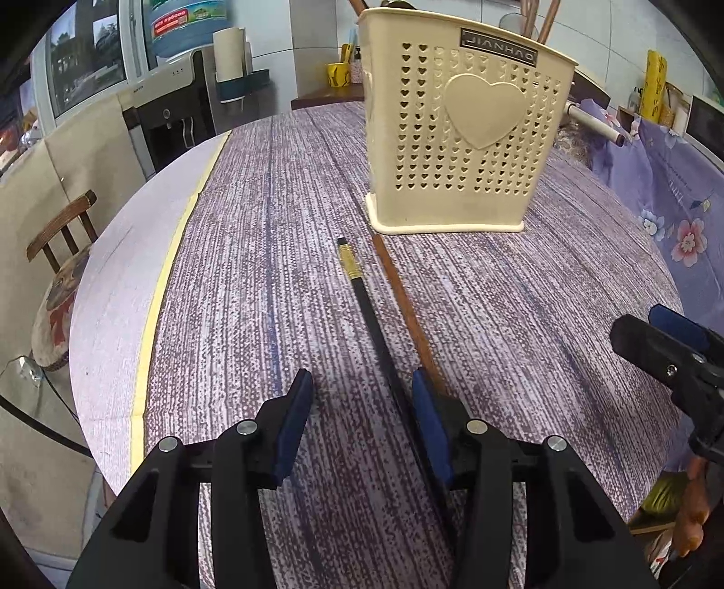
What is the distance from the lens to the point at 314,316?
0.504 ft

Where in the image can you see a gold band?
[349, 261]

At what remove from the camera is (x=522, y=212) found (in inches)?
7.53

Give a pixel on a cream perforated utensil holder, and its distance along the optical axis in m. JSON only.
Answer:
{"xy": [461, 135], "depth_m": 0.140}

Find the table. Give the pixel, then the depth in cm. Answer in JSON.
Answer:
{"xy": [271, 226], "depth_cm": 20.9}

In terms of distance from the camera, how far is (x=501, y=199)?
18.0 cm

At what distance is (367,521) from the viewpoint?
0.09m

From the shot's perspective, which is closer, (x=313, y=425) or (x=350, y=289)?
(x=313, y=425)

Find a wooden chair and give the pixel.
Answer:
[59, 226]

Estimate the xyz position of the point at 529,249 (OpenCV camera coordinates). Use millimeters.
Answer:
(132, -43, 189)

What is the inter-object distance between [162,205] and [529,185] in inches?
14.95

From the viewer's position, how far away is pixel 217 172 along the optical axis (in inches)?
11.70

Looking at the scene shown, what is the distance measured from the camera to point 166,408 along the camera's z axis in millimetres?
115

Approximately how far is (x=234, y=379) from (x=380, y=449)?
0.08 meters

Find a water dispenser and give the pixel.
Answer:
(180, 104)

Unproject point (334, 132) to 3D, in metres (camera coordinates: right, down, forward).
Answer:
(-0.042, -0.255, 0.357)

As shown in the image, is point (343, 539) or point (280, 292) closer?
point (343, 539)

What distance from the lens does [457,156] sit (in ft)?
0.50

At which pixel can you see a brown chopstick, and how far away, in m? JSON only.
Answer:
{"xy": [402, 295], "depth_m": 0.162}

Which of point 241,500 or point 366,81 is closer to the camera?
point 241,500

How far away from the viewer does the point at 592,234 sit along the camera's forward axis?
21.0cm

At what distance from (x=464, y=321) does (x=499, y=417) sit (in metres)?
0.06

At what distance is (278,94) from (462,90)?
0.89 metres
